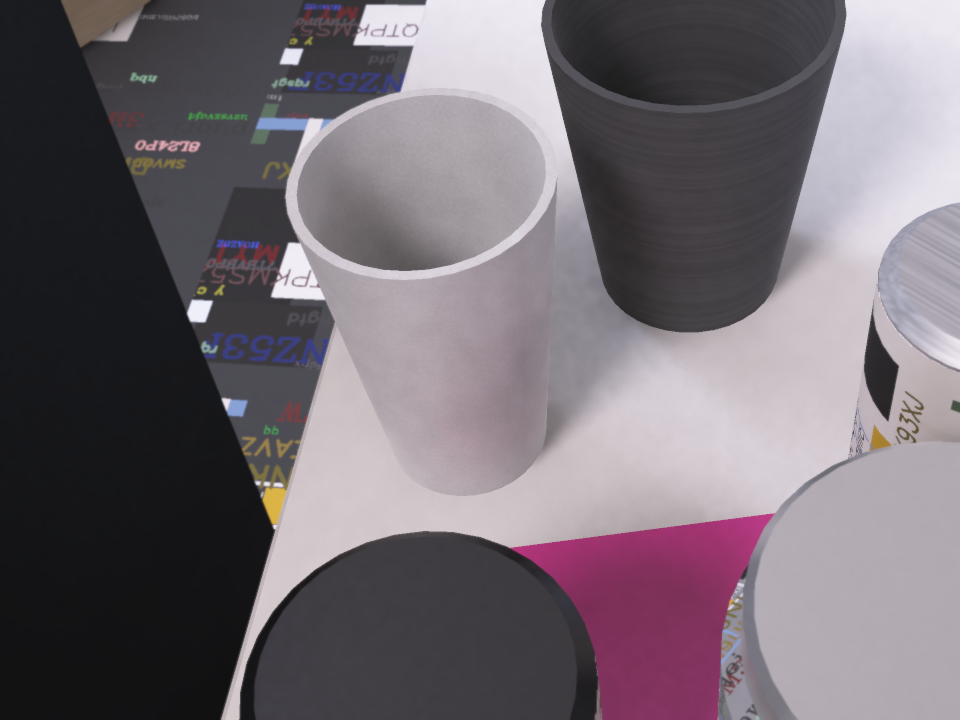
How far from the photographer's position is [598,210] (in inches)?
17.81

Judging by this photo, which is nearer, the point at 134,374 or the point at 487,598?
the point at 487,598

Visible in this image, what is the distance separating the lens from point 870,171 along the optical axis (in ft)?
1.71

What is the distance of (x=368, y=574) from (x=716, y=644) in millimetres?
141

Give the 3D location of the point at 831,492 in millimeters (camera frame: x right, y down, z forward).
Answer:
(66, 25, 268)

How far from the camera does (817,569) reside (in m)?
0.26

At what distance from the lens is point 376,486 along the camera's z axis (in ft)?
1.50

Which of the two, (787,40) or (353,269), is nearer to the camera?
(353,269)

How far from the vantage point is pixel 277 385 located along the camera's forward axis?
1.30 meters

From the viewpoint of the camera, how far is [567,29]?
0.44m

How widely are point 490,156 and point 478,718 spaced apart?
0.18 m

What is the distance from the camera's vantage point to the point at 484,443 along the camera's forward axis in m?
0.43

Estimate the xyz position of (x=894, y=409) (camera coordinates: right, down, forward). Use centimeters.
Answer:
(9.4, 1.1, 32.4)

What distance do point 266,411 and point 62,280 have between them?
58.8cm

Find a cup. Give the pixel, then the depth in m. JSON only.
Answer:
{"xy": [446, 324], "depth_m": 0.373}

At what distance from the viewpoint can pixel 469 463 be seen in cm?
43.4

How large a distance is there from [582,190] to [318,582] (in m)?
0.20

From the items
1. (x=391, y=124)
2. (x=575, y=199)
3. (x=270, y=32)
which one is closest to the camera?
(x=391, y=124)
